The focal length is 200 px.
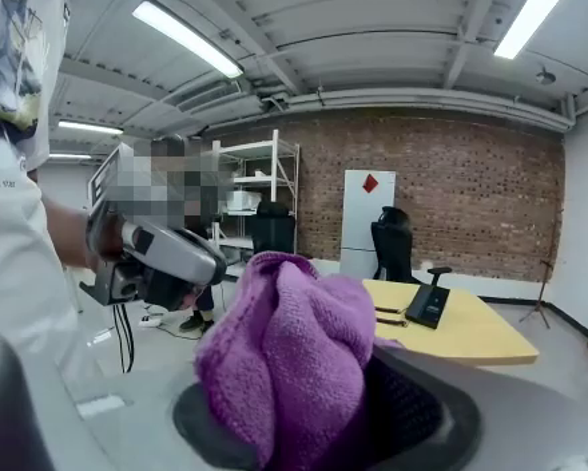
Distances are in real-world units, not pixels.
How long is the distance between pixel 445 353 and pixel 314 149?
269.5 centimetres

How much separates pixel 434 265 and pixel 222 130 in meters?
3.879

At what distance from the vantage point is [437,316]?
513mm

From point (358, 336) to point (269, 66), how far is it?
256.4 centimetres

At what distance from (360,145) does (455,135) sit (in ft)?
3.897

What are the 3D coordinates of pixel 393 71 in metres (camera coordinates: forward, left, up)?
(1.813, -1.074, 1.931)

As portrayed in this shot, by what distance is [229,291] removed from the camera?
249.2cm

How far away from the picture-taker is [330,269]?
274.0 centimetres

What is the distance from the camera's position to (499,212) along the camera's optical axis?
5.507ft

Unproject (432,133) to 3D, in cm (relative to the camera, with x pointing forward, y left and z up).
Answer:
(195.2, -161.3, 127.1)

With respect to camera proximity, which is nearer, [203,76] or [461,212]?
[461,212]

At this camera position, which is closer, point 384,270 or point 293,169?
point 384,270

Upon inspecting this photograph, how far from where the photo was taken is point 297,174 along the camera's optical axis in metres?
2.728

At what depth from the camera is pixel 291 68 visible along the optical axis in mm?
2064

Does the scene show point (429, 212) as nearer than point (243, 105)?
Yes

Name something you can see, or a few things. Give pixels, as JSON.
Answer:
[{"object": "purple cloth", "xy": [296, 363]}]

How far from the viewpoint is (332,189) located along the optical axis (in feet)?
8.551

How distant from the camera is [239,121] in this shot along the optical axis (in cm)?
300.1
